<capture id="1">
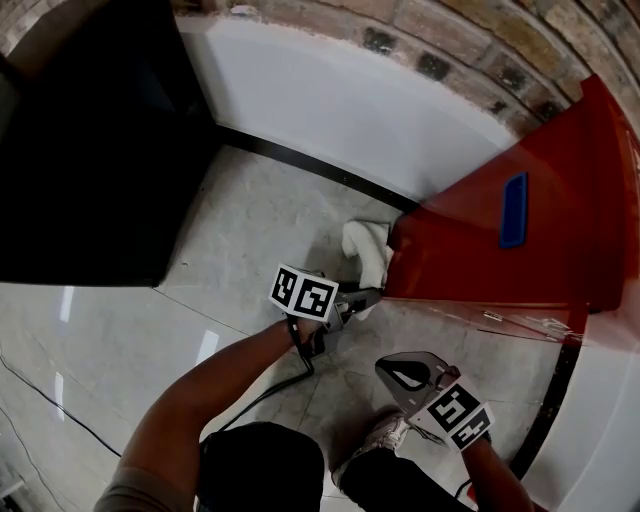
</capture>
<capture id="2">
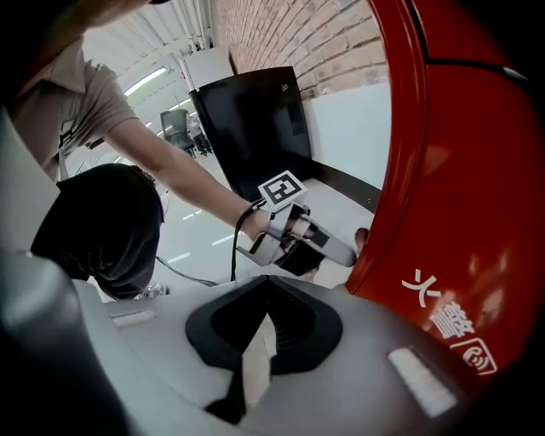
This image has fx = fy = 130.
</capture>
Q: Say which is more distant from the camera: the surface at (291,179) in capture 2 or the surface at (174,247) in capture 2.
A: surface at (174,247) in capture 2
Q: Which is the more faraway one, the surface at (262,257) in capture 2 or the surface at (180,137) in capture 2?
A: surface at (180,137) in capture 2
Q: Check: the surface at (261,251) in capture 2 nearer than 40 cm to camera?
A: Yes.
